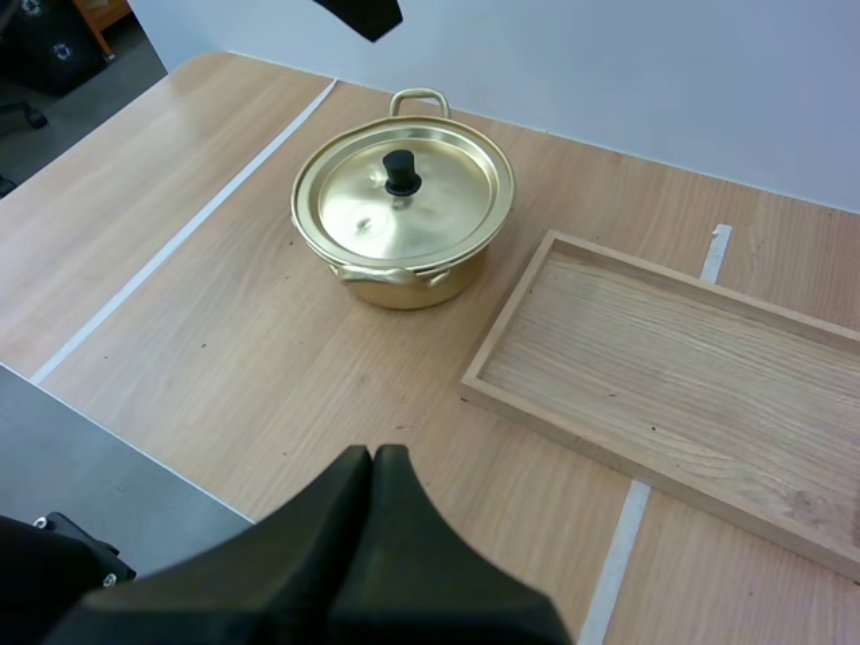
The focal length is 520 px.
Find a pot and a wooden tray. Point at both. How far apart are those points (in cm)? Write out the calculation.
Pot: at (401, 202), depth ≈ 38.3 cm
Wooden tray: at (718, 395), depth ≈ 35.3 cm
Difference in the image plane ≈ 25.9 cm
Depth difference = 38.3 - 35.3 = 3.0 cm
Total distance = √(difference in the image plane² + depth difference²) = √(25.9² + 3.0²) = 26.1 cm
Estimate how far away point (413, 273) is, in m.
0.344
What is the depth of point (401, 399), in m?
0.379
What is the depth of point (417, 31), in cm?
51.9
